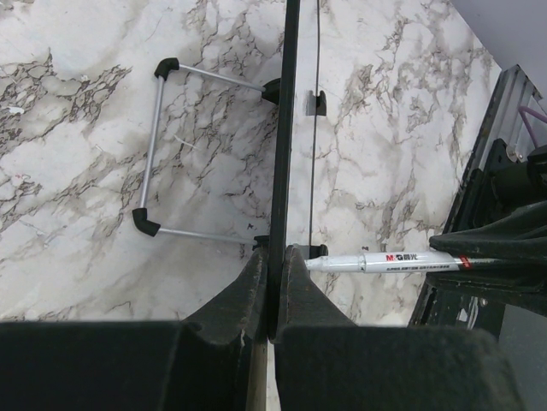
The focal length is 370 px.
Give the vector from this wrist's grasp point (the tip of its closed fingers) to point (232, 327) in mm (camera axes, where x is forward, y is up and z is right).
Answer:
(-76, -4, -10)

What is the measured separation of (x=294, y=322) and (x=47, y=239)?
24.3 cm

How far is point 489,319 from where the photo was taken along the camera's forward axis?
46.3 centimetres

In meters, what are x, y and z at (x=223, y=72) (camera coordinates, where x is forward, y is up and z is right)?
(0.366, 0.130, -0.048)

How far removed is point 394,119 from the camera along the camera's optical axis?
1.562 ft

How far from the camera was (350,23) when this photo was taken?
482mm

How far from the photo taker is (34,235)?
258 mm

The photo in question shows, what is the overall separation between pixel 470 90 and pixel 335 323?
64.2 centimetres

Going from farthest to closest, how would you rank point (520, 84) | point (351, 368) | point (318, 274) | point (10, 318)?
point (520, 84)
point (318, 274)
point (10, 318)
point (351, 368)

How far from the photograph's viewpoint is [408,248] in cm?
43.0

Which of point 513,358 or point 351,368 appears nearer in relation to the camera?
point 351,368

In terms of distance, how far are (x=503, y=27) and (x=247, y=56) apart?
0.56 m

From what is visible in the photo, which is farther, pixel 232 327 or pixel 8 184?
pixel 8 184

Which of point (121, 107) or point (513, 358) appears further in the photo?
point (513, 358)

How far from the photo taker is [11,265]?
24.8cm

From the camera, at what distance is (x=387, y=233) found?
1.375 ft

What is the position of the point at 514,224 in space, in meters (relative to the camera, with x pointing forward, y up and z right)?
(0.181, -0.010, 0.123)

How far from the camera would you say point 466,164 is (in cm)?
53.4

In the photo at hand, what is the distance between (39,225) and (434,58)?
564mm

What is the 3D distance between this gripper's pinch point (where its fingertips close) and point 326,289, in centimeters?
22.5

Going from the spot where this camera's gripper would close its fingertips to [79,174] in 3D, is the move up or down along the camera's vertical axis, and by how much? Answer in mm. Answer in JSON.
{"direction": "up", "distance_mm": 44}

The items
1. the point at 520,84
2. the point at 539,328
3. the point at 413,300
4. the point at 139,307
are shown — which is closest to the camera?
the point at 139,307

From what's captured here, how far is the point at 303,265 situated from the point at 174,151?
23.2cm

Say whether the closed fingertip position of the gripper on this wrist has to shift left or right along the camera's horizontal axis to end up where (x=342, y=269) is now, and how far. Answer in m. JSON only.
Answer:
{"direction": "right", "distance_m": 0.031}

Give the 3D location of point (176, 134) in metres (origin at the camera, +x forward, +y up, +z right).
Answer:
(0.326, 0.062, -0.083)

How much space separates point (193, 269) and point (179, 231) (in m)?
0.03

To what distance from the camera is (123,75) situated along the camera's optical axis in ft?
1.04
